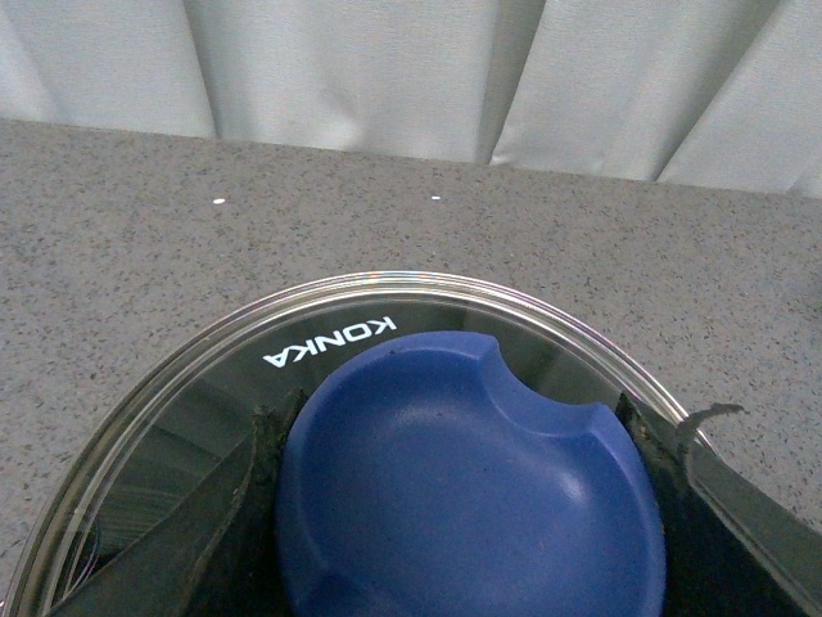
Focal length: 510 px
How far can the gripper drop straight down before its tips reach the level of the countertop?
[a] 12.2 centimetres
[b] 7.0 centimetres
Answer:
a
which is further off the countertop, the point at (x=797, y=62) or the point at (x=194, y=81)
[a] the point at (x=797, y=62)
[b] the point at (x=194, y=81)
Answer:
a
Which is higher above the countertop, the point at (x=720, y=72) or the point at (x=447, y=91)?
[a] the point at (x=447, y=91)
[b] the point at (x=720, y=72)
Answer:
b
